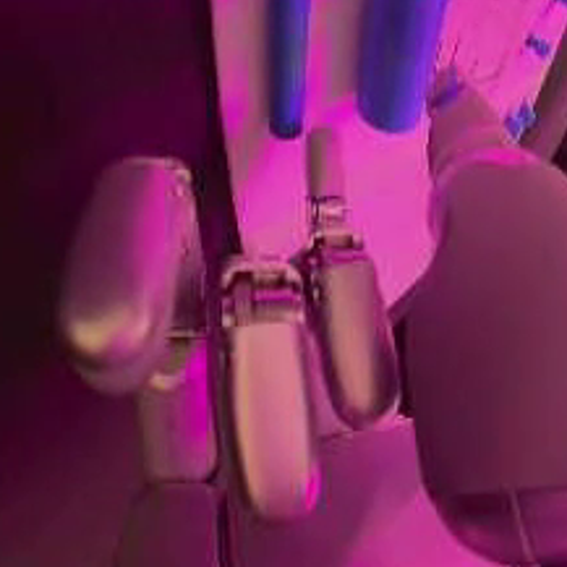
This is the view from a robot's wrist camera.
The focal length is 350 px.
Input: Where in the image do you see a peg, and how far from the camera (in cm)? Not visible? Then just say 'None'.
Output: column 288, row 53, 11 centimetres
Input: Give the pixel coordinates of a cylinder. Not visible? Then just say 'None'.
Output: column 406, row 40
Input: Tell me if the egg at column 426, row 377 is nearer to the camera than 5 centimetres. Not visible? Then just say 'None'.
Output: None
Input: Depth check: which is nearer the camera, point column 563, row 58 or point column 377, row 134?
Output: Point column 377, row 134
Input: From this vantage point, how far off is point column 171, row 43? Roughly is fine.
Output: 10 centimetres
